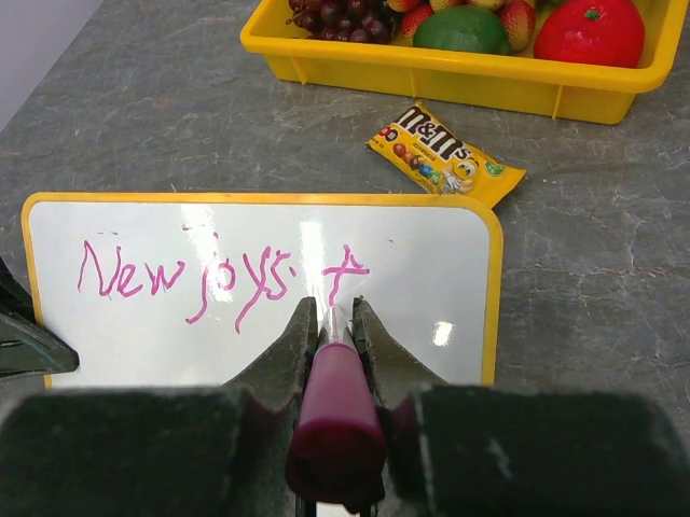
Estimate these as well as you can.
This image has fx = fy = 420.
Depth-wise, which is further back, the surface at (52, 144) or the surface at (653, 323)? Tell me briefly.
Farther: the surface at (52, 144)

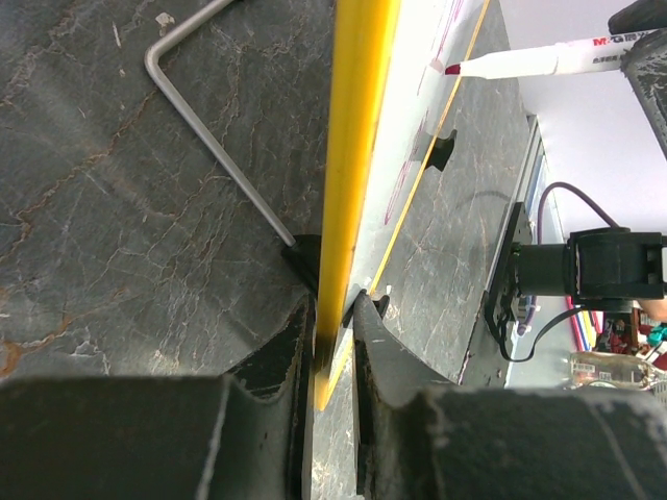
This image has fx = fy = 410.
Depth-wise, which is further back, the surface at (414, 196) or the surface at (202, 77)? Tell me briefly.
Farther: the surface at (414, 196)

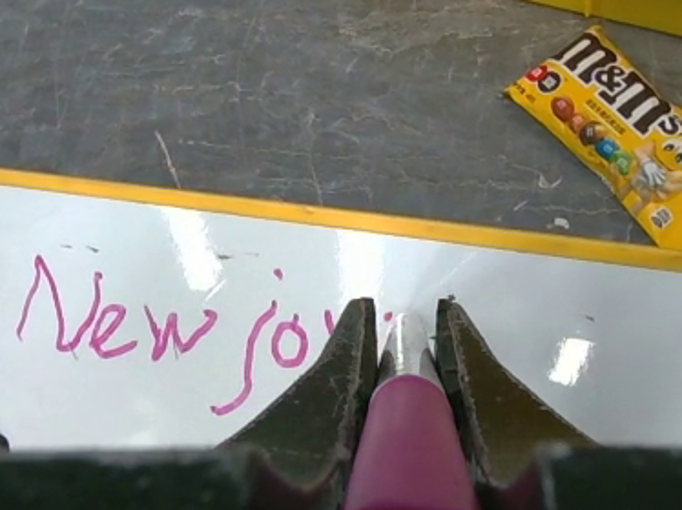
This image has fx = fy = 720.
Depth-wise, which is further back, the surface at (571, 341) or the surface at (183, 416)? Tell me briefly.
Farther: the surface at (183, 416)

